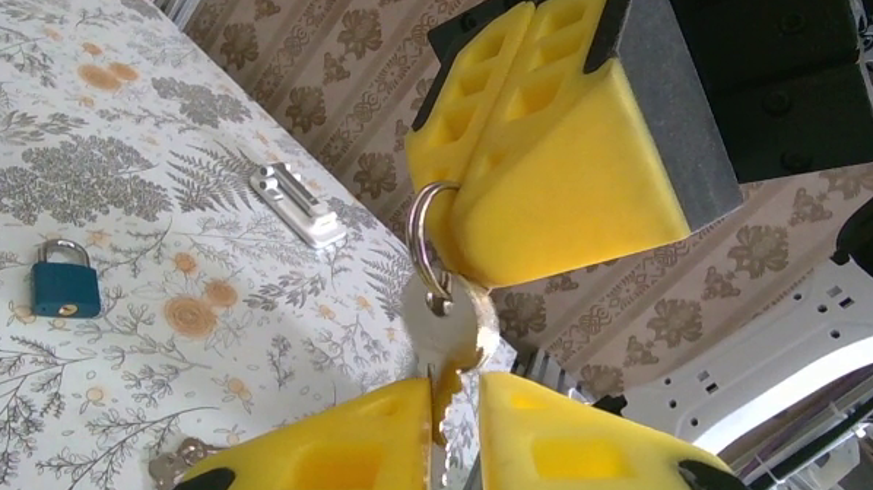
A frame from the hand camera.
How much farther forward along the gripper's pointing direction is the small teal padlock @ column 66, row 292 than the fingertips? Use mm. About 227 mm along the axis.
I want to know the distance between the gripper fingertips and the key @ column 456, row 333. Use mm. 14 mm away.
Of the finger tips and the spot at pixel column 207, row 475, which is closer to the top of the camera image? The finger tips are closer to the top edge than the spot at pixel column 207, row 475.
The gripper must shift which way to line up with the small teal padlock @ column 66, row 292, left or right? Left, judging by the image.
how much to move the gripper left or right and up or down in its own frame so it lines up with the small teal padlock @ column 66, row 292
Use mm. It's 246 mm to the left and 142 mm down in the gripper's frame.
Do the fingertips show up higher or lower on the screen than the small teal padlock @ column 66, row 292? In the image, the fingertips appear lower than the small teal padlock @ column 66, row 292.
